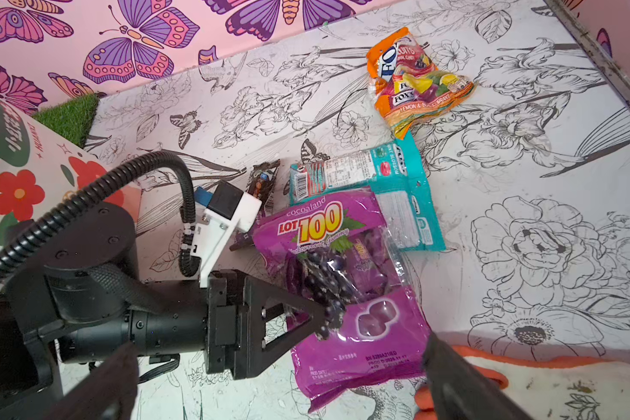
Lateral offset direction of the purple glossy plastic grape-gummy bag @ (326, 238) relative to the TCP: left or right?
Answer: Right.
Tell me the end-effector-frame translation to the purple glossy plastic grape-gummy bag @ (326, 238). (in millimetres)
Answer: Right by 40 millimetres, down by 63 millimetres, forward by 158 millimetres.
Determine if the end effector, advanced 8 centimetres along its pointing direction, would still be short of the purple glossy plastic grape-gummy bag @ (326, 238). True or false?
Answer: True.
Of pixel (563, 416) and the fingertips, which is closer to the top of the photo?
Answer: The fingertips.
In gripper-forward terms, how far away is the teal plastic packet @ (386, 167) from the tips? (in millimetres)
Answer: 256 millimetres.
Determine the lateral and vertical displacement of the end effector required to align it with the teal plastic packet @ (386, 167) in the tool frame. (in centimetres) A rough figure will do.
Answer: Right by 12 centimetres, down by 4 centimetres.
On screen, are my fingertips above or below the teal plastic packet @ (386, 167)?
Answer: Below.
